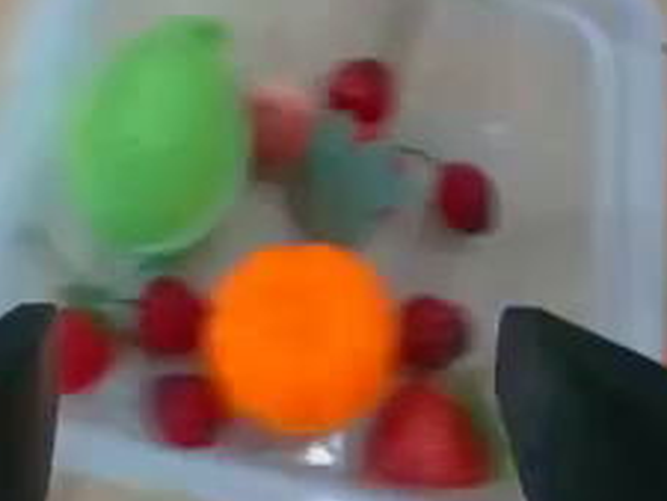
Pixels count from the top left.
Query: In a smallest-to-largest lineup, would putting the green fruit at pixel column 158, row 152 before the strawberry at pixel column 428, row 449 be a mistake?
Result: yes
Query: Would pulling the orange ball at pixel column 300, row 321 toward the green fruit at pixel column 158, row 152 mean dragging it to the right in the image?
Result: no
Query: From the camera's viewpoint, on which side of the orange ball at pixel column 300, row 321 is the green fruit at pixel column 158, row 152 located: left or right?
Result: left
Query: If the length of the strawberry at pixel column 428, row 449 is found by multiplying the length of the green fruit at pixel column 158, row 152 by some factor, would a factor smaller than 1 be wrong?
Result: no
